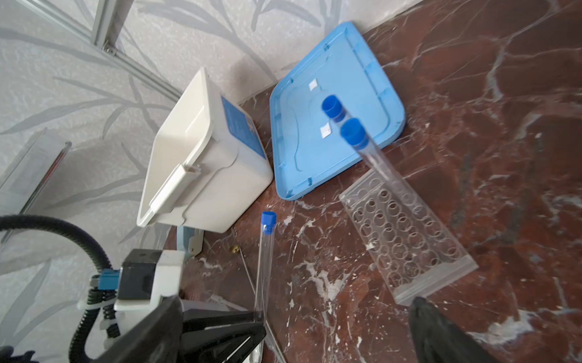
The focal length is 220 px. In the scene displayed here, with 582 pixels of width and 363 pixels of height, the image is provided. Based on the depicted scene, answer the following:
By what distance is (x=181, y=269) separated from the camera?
196 mm

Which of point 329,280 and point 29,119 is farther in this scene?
point 29,119

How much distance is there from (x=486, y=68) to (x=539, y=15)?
2.69 inches

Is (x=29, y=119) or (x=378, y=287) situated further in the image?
(x=29, y=119)

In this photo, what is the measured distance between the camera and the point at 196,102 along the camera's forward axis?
0.57 metres

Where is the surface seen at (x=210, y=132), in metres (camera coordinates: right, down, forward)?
(-0.123, -0.070, 0.345)

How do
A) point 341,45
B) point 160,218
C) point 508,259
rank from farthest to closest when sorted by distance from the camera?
point 341,45 > point 160,218 > point 508,259

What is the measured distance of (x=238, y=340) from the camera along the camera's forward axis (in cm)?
22.5

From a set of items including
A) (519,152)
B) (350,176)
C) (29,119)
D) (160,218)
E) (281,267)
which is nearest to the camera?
(519,152)

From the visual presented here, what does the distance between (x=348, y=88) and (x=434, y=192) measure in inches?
9.38

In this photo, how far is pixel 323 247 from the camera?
332 millimetres

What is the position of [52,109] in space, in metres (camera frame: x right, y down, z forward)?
(-0.671, -0.191, 0.633)

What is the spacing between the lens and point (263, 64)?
0.64 meters

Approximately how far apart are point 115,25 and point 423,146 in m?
0.84

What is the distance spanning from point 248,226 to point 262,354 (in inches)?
8.33

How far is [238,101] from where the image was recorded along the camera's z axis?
819 millimetres

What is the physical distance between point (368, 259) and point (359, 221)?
0.05 metres

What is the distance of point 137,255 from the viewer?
0.637 ft

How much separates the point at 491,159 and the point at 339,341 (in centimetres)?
25.3

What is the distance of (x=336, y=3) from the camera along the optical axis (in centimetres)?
45.6

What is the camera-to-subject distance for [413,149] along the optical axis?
0.964ft

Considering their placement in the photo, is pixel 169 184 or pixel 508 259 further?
pixel 169 184

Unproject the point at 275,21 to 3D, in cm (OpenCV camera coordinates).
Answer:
(-3.7, -35.1, 52.1)
